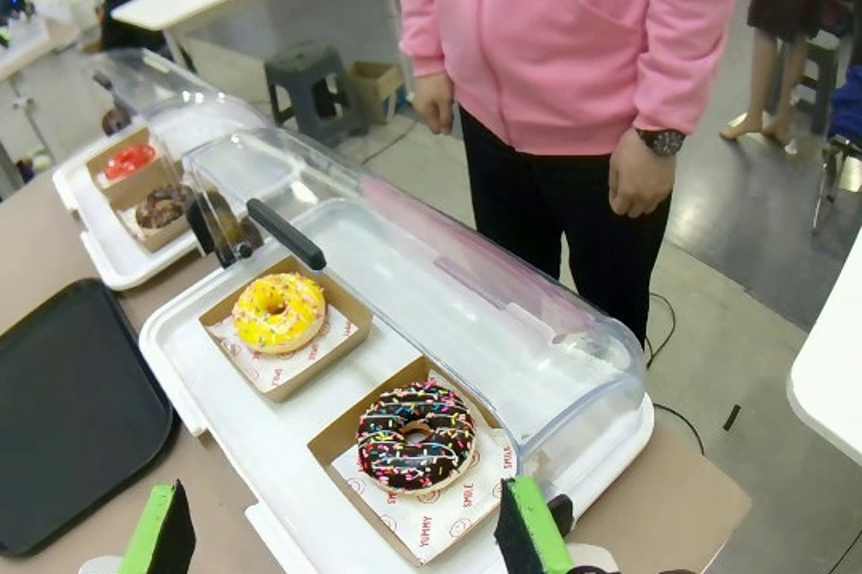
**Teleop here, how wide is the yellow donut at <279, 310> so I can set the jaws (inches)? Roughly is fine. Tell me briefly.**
Edge to edge, the yellow donut at <279, 310> spans 4 in.

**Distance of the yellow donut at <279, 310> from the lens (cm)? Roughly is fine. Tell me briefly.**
From where the picture was taken, the yellow donut at <279, 310> is about 58 cm away.

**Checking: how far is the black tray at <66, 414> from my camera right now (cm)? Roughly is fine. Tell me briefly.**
In camera coordinates, the black tray at <66, 414> has a depth of 58 cm.

